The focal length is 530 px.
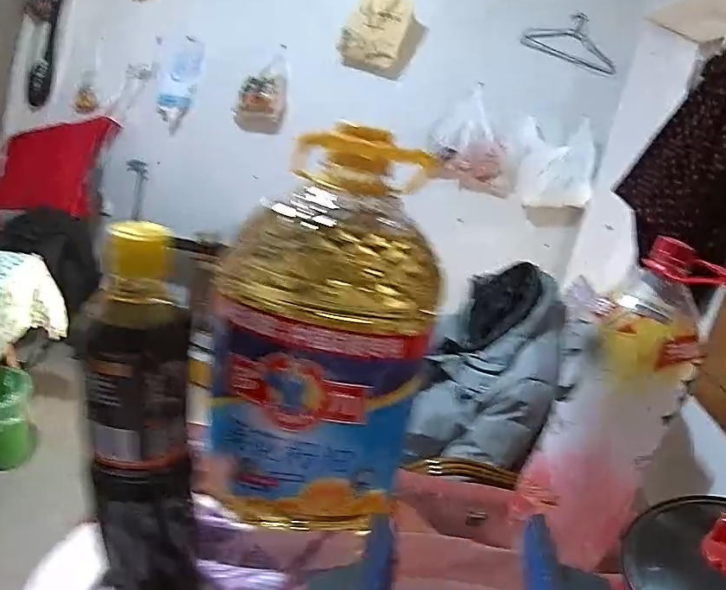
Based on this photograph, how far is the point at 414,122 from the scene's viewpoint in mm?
2247

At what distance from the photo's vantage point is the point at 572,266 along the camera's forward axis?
7.212ft

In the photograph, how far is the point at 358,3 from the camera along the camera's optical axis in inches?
78.70

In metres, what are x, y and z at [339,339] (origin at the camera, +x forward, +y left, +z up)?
(0.334, 0.015, -0.027)

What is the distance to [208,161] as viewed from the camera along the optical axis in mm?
2401

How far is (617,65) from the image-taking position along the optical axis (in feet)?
6.677

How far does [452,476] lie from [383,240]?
0.587 metres

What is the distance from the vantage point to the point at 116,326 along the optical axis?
26.5 cm

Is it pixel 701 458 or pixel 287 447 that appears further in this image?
pixel 701 458

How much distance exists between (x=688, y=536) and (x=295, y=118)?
7.525ft

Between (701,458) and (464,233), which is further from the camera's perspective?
(464,233)

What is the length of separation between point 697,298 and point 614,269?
2.762 feet

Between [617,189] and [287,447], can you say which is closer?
[287,447]

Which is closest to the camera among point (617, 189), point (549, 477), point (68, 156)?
point (549, 477)

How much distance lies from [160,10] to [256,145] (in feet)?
2.995

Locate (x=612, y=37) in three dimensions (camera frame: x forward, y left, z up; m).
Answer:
(2.005, -1.032, 1.215)

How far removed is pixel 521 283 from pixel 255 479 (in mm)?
876

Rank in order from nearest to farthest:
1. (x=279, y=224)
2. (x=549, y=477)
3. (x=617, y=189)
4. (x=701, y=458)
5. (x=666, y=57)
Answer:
(x=279, y=224), (x=549, y=477), (x=701, y=458), (x=617, y=189), (x=666, y=57)

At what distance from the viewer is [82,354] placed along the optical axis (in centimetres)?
26.5

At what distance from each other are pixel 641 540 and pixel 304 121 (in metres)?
2.260

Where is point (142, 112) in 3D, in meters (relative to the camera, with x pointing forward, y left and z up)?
(2.363, 1.105, 0.924)

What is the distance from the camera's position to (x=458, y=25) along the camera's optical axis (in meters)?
2.104

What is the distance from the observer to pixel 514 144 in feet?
7.095
